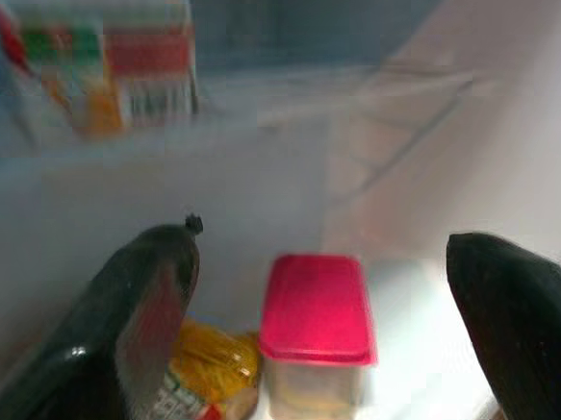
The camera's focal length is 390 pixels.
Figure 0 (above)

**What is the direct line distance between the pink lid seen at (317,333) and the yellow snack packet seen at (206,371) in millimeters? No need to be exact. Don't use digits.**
fifty-seven millimetres

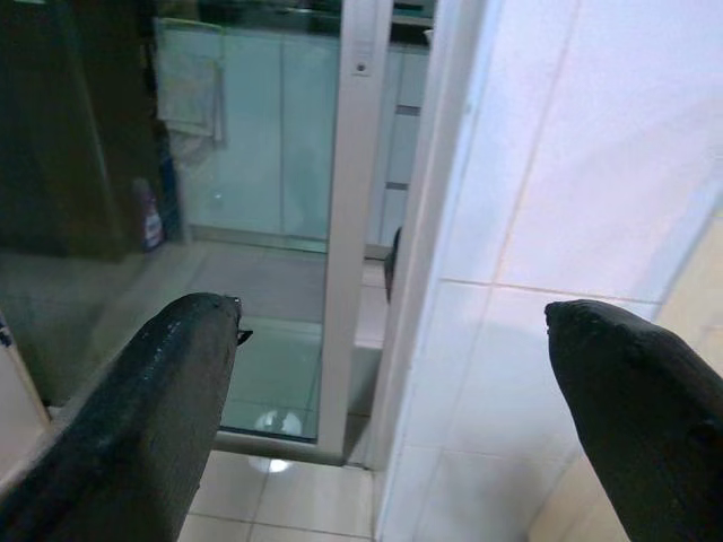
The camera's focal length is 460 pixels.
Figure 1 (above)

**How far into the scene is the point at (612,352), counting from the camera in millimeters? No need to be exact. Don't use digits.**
seventy-seven millimetres

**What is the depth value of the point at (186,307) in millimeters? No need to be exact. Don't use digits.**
eighty-one millimetres

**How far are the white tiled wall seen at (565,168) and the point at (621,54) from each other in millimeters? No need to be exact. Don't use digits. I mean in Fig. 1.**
one hundred four millimetres

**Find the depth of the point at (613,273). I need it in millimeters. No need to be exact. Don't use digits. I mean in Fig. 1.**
four hundred ninety-one millimetres

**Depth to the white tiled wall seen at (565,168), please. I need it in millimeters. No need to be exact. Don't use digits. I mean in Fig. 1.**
four hundred thirty-seven millimetres

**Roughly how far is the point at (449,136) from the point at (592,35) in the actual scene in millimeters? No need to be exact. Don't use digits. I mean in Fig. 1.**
one hundred fifty-four millimetres

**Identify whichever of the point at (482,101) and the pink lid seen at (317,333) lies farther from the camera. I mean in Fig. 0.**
the point at (482,101)

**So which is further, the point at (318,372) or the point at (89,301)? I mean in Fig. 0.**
the point at (318,372)

